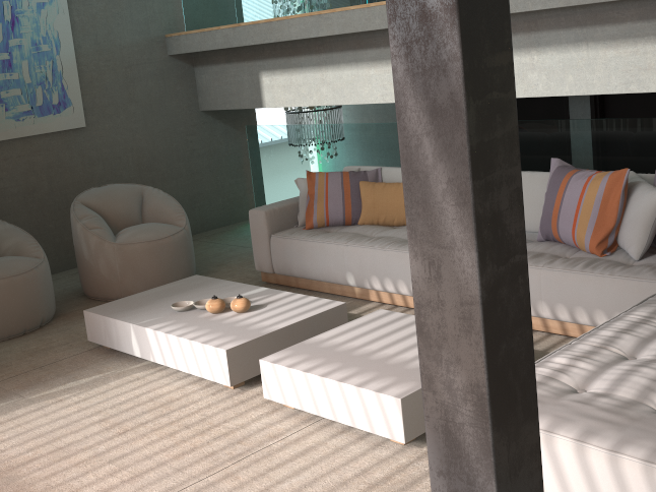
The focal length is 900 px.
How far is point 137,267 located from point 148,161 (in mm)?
2034

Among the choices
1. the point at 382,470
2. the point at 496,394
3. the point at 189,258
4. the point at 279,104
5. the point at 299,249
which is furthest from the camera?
the point at 279,104

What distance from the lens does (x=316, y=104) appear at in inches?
299

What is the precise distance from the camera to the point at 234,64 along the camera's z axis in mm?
8237

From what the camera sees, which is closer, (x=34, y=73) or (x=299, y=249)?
(x=299, y=249)

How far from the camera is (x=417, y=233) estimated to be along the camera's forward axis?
1.32m

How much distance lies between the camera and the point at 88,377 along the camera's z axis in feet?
16.8

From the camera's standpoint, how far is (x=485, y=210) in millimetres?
1260

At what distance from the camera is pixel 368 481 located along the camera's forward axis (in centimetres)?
365

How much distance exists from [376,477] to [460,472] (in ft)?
7.81

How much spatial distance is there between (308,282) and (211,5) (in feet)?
10.3

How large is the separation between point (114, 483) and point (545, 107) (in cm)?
564

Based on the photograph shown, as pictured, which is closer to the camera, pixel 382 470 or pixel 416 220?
pixel 416 220

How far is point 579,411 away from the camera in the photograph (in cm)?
314

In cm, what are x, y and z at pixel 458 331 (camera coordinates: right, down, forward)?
(19, 12, 131)

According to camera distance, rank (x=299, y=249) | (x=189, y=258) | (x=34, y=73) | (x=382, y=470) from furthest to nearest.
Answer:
(x=34, y=73) > (x=189, y=258) > (x=299, y=249) > (x=382, y=470)

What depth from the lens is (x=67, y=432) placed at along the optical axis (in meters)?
4.40

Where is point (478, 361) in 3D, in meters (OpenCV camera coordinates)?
(0.21, 0.16, 1.30)

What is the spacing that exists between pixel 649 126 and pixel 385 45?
202cm

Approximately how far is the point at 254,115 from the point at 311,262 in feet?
11.1

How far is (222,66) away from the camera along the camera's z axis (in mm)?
8351

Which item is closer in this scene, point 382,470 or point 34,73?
point 382,470

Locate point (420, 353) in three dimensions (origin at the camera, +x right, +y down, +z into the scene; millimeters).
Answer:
(139, 160, 1374)
